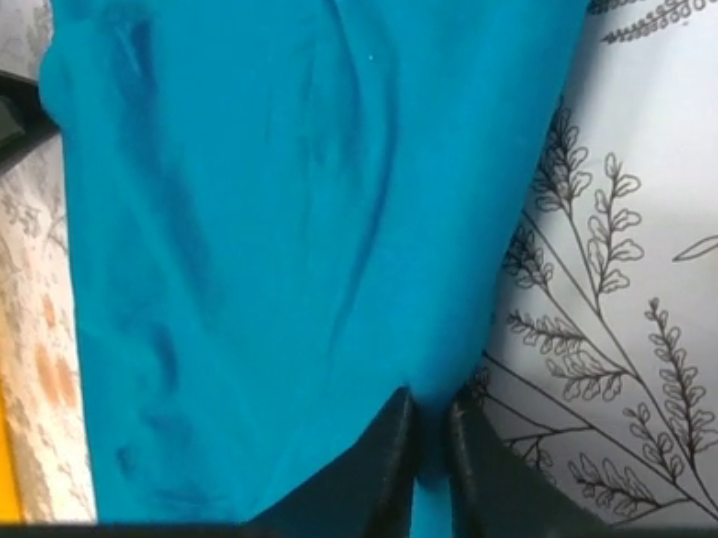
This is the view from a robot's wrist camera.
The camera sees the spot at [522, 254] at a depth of 130 millimeters.
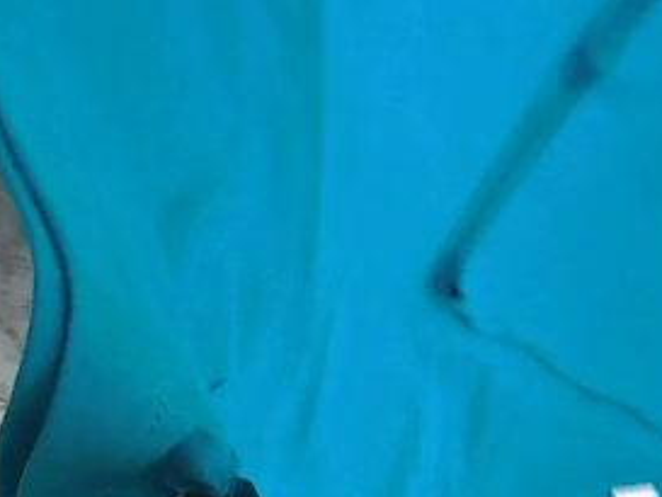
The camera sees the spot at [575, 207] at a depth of 314 millimeters.
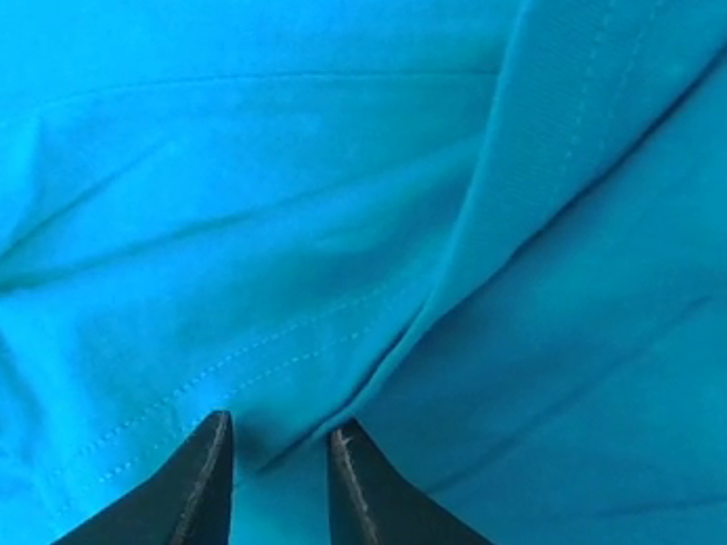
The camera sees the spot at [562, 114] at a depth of 130 millimeters.
